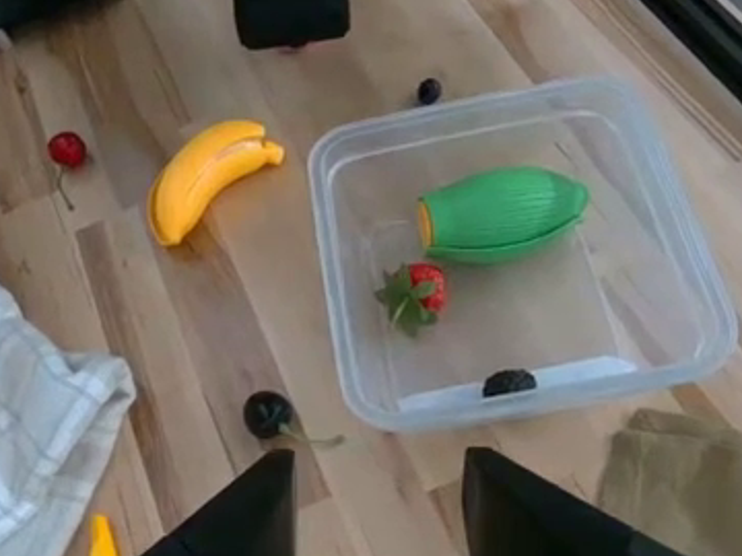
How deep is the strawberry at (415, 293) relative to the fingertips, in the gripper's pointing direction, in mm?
about 239 millimeters

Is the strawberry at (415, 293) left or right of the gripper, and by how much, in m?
0.04 meters to the right

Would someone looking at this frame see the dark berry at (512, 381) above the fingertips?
yes

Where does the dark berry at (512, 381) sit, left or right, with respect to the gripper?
right

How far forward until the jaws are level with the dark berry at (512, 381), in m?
about 0.21 meters

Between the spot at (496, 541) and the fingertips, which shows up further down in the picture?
the spot at (496, 541)

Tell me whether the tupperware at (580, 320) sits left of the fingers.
no

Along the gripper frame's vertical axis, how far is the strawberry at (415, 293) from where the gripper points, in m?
0.03 meters down

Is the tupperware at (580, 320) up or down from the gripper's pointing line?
down

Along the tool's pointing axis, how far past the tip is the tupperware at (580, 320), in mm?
about 248 millimeters

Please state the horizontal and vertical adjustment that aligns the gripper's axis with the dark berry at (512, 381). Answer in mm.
82 millimeters to the right; 71 millimeters down

